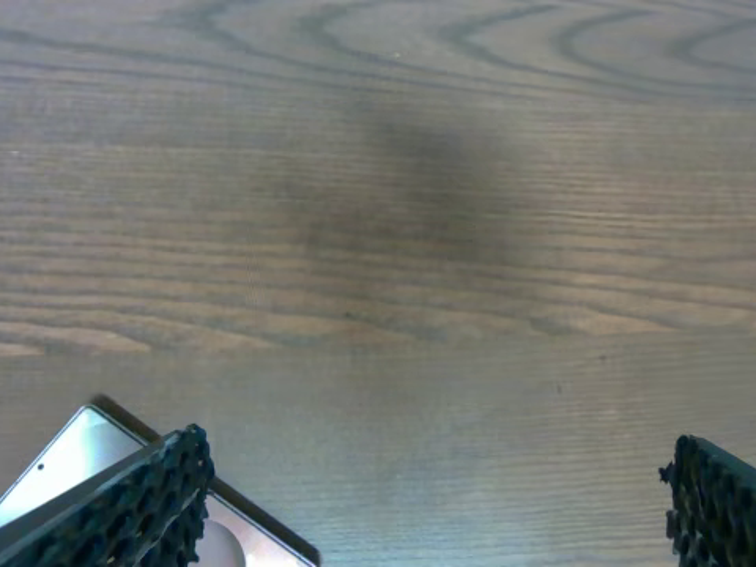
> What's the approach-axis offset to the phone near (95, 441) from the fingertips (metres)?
Estimated 0.141 metres.
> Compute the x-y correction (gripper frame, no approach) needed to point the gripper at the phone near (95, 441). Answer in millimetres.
It's 196 millimetres left and 128 millimetres down.
